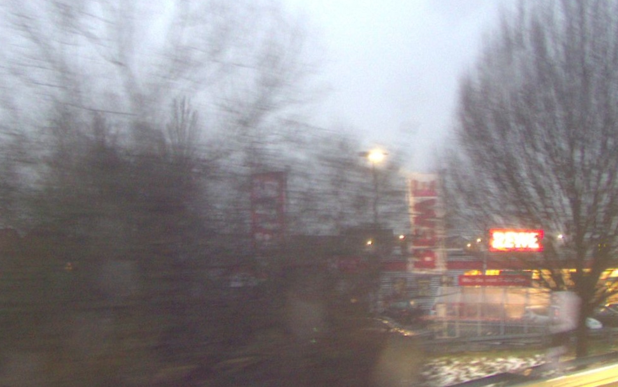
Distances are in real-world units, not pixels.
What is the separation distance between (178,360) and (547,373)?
42.8 ft

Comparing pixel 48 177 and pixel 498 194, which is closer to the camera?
pixel 48 177

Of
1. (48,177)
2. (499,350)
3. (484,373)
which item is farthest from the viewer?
(499,350)

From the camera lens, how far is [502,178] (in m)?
11.9

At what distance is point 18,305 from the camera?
3.56m

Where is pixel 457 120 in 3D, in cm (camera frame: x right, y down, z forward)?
(290, -136, 1321)

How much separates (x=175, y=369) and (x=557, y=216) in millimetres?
8395

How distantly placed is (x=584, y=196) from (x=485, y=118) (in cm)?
269

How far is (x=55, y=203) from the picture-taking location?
3899 mm

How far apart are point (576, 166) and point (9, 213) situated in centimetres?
1104

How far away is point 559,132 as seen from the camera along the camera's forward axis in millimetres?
11569

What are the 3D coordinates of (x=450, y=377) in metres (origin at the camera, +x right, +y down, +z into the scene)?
(4.41, 5.59, 20.13)

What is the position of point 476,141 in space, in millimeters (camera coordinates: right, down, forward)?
(3098, -909, 12548)

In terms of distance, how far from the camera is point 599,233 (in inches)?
488

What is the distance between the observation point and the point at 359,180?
21.4 feet

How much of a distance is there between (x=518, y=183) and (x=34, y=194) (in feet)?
38.8

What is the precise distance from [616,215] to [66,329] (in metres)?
10.9

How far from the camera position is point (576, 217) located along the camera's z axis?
1197 centimetres

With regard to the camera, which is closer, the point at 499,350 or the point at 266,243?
the point at 266,243

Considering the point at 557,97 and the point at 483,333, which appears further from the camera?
the point at 483,333

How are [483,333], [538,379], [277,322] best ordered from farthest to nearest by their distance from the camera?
[483,333] > [538,379] > [277,322]

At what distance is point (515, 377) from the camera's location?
20139 millimetres

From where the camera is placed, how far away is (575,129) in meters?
11.2
